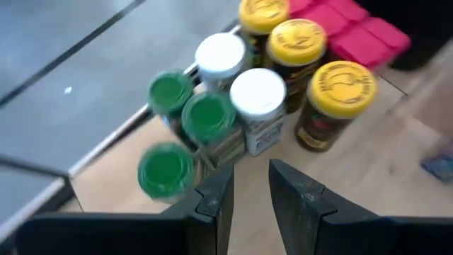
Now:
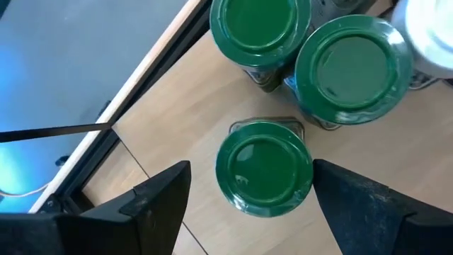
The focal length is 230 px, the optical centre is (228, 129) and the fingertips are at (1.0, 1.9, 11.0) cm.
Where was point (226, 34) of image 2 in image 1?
[153, 101]
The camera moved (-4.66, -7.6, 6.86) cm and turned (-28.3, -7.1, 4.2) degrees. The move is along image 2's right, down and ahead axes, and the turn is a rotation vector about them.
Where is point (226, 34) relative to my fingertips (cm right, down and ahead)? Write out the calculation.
In image 1: (153, 101)
Lens distortion: small
With the camera's turn undone = (153, 101) rotated by (28.3, 7.1, -4.2) degrees = (165, -24)
Shift in x = 165 - 226 = -61 px
Pixels from centre = 165 - 228 = -63 px
Depth = (focal length * move right - pixels from centre * move ahead) / shift = (230 * (-4.66) - (-63) * 6.86) / (-61) = (-1071.8 - (-432.18)) / (-61) = -639.62 / (-61) = 10.5 cm
Right of the camera = (x - centre x) * depth / focal length = (226 - 228) * 10.5 / 230 = -0.1 cm
Down from the camera = (y - centre y) * depth / focal length = (34 - 129) * 10.5 / 230 = -4.3 cm
From the fingertips = (right, down, depth) - fingertips = (-0.1, -4.3, 10.5) - (1.0, 1.9, 11.0) = (-1.1, -6.2, -0.5) cm
Would closing now pinch that exact spot? no
